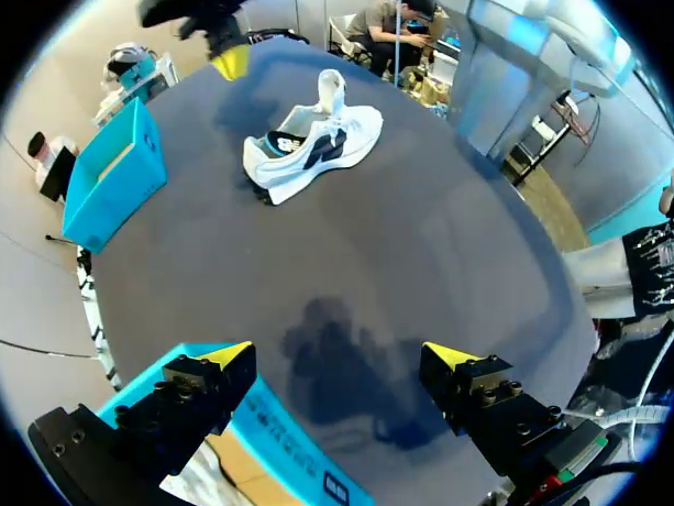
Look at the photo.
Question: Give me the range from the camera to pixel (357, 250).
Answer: 36.6 centimeters

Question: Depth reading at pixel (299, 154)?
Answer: 32.8 centimeters

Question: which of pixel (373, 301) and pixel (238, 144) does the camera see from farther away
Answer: Pixel (238, 144)

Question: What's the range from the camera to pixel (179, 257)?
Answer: 36.3 centimeters

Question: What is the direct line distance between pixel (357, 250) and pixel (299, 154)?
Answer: 17.5 centimeters

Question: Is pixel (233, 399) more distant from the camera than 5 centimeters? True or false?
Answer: True

